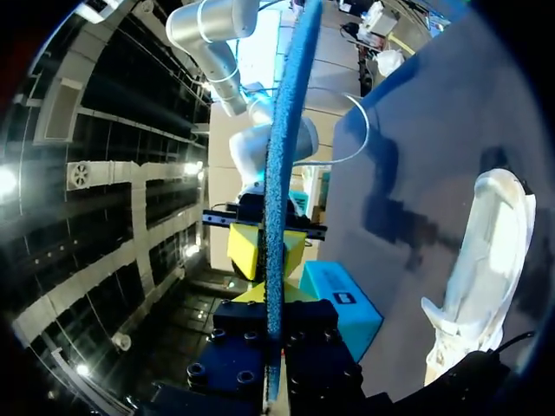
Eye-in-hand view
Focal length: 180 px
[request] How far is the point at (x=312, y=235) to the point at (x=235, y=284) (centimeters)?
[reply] Approximately 876.4 cm.
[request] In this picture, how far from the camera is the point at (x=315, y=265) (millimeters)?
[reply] Roughly 630 mm from the viewpoint.
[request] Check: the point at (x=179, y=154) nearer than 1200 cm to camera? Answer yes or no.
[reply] yes
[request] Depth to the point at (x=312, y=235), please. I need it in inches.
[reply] 7.5 in from the camera.
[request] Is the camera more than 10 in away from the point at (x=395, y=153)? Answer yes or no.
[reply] yes
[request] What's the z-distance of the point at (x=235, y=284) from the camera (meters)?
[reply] 8.038 m.
